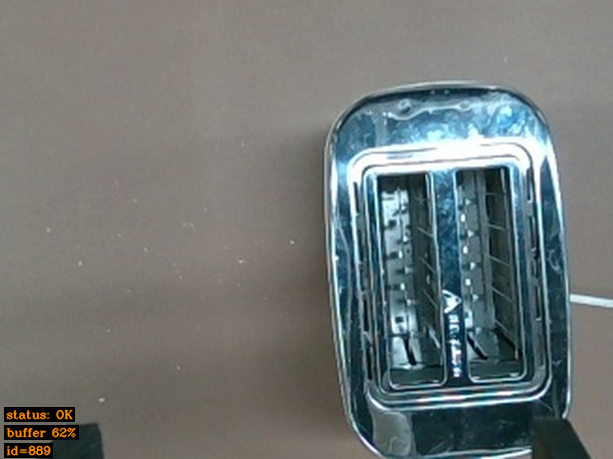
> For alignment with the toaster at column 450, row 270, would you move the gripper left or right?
right
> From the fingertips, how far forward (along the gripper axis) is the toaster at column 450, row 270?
30.1 cm
